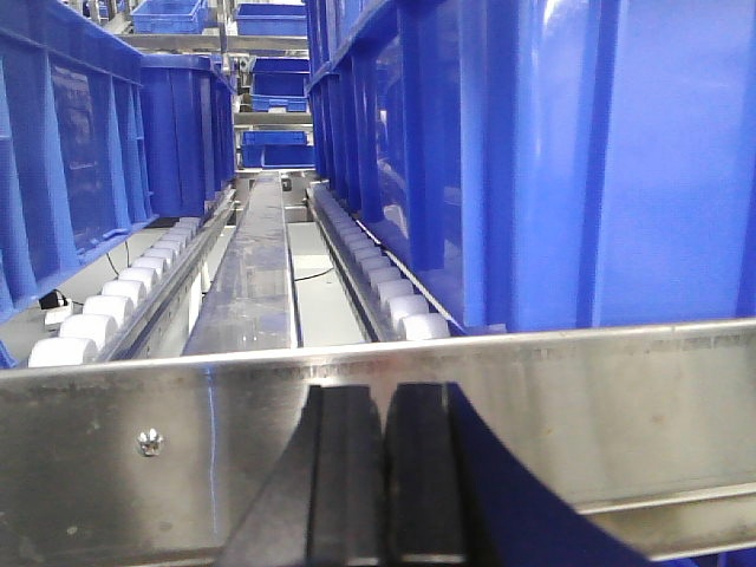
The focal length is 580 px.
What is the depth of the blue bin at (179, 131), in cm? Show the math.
Physical span ≈ 16.7 cm
Opposite edges: (179, 56), (179, 215)
Apparent span = 215 - 56 = 159 px
Depth = focal length * physical span / apparent span = 580 * 16.7 / 159 = 60.9 cm
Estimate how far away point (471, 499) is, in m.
0.075
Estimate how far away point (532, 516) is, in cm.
7.0
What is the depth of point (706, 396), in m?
0.222
